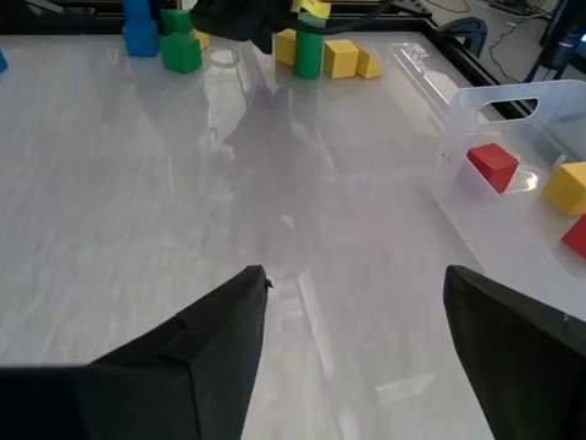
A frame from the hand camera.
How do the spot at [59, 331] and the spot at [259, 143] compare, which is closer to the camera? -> the spot at [59, 331]
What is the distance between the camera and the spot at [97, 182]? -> around 318 millimeters
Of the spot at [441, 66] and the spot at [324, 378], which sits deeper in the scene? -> the spot at [441, 66]
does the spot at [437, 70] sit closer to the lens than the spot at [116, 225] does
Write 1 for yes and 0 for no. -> 0
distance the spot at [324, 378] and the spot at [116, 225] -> around 179 millimeters
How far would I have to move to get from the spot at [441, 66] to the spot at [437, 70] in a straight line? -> around 12 millimeters
